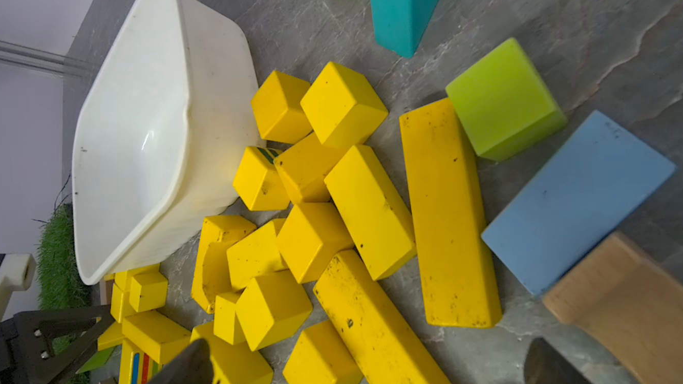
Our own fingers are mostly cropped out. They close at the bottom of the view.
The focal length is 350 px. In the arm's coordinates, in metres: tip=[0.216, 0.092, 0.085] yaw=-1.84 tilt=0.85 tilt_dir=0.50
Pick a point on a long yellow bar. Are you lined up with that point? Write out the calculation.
Long yellow bar: pixel (391, 346)
Going straight down, the gripper lands at: (459, 310)
Error right in the picture ≈ -0.034 m
Error up in the picture ≈ -0.022 m
Picture right, in the arm's axes = (cos(yaw), sin(yaw)) = (cos(-1.84), sin(-1.84)) = (-0.266, -0.964)
Picture up, in the arm's axes = (-sin(yaw), cos(yaw)) = (0.964, -0.266)
Move = error right * picture right + error up * picture up = -0.034 * (-0.266, -0.964) + (-0.022) * (0.964, -0.266) = (-0.012, 0.039) m
Goal = tip + move = (0.216, 0.092) + (-0.012, 0.039) = (0.204, 0.131) m
Length of the move = sqrt((-0.012)^2 + 0.039^2) = 0.041 m
Lined up (within 0.02 m)? 0.041 >= 0.02, so no
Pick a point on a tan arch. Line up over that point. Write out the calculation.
Tan arch: pixel (680, 346)
Going straight down, the gripper lands at: (459, 310)
Error right in the picture ≈ 0.068 m
Error up in the picture ≈ 0.001 m
Picture right, in the arm's axes = (cos(yaw), sin(yaw)) = (cos(-1.84), sin(-1.84)) = (-0.266, -0.964)
Picture up, in the arm's axes = (-sin(yaw), cos(yaw)) = (0.964, -0.266)
Move = error right * picture right + error up * picture up = 0.068 * (-0.266, -0.964) + 0.001 * (0.964, -0.266) = (-0.017, -0.066) m
Goal = tip + move = (0.216, 0.092) + (-0.017, -0.066) = (0.199, 0.026) m
Length of the move = sqrt((-0.017)^2 + (-0.066)^2) = 0.068 m
Lined up to begin with (within 0.02 m)? 0.068 >= 0.02, so no
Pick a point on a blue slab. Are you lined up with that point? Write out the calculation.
Blue slab: pixel (577, 201)
Going straight down, the gripper lands at: (459, 310)
Error right in the picture ≈ 0.045 m
Error up in the picture ≈ 0.041 m
Picture right, in the arm's axes = (cos(yaw), sin(yaw)) = (cos(-1.84), sin(-1.84)) = (-0.266, -0.964)
Picture up, in the arm's axes = (-sin(yaw), cos(yaw)) = (0.964, -0.266)
Move = error right * picture right + error up * picture up = 0.045 * (-0.266, -0.964) + 0.041 * (0.964, -0.266) = (0.028, -0.054) m
Goal = tip + move = (0.216, 0.092) + (0.028, -0.054) = (0.244, 0.038) m
Length of the move = sqrt(0.028^2 + (-0.054)^2) = 0.061 m
Lined up (within 0.02 m)? 0.061 >= 0.02, so no
